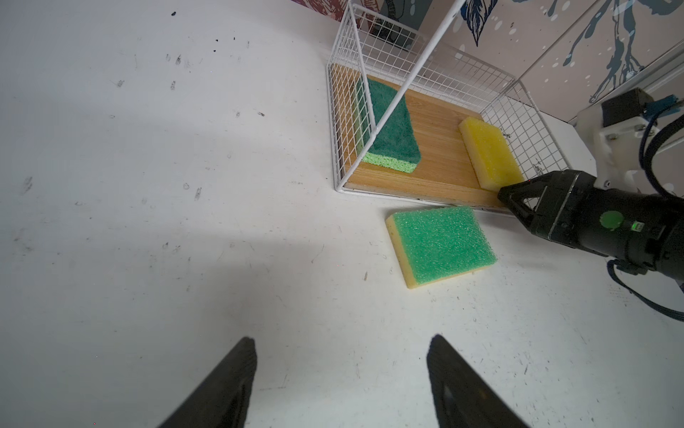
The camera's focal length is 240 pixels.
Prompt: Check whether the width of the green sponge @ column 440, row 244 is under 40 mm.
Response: No

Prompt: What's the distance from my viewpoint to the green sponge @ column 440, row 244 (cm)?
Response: Around 24.8 cm

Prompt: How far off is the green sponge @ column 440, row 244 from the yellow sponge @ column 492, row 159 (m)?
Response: Around 0.175 m

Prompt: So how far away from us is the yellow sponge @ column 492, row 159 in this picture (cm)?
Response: Around 33.9 cm

